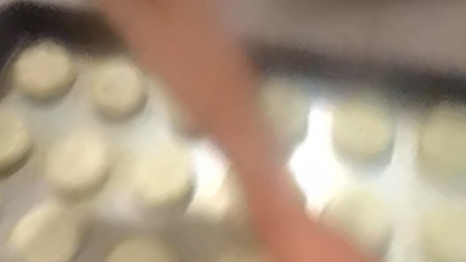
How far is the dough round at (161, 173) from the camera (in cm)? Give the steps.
Endpoints: (162, 142), (161, 206)
Actual size ≈ 6.4 cm
Size in pixels = √((162 − 161)² + (206 − 142)²) = 64 px
Focal length ≈ 500 px
Distance from the camera = focal length × actual size / size in pixels = 500 × 6.4 / 64 = 50.0 cm
